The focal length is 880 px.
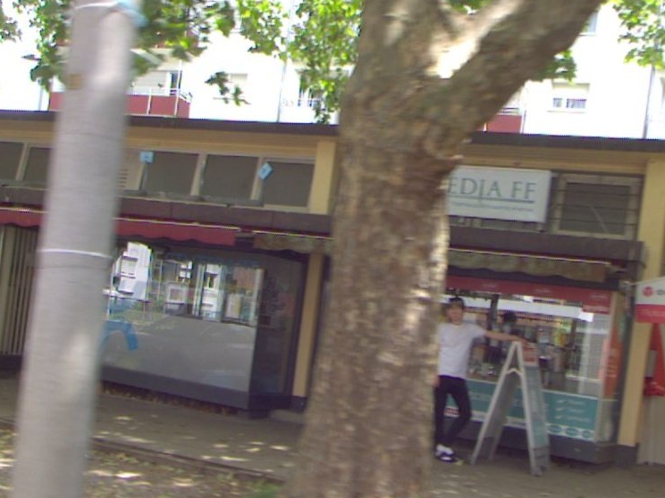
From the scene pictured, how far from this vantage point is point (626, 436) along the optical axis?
10796 mm

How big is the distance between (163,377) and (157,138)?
3829 millimetres

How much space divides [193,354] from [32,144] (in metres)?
5.29

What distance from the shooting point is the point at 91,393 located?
118 inches

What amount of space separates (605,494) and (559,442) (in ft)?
4.67

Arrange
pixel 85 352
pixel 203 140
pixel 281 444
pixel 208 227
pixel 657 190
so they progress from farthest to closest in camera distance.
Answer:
pixel 203 140, pixel 208 227, pixel 657 190, pixel 281 444, pixel 85 352

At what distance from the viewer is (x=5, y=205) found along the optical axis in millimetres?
13544

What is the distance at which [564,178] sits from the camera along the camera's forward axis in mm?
11792

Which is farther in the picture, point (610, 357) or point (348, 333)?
point (610, 357)

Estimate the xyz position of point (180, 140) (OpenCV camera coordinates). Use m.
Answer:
(-2.32, -1.59, 13.91)

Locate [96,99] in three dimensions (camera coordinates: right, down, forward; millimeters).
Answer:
(-787, -476, 3035)

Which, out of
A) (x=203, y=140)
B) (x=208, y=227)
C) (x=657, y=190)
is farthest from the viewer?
(x=203, y=140)

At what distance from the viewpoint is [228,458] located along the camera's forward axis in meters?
8.53

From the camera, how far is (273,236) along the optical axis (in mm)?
10694

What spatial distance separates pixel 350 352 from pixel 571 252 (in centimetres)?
556

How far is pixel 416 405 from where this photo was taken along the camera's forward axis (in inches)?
214

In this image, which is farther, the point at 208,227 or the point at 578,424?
the point at 208,227

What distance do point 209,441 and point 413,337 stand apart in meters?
4.89

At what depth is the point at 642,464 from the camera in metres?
11.4

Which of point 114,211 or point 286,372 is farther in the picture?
point 286,372

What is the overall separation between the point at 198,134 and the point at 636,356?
7.01 metres

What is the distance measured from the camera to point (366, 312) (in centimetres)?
528

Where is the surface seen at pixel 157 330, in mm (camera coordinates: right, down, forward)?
(-2505, 1136, 12649)
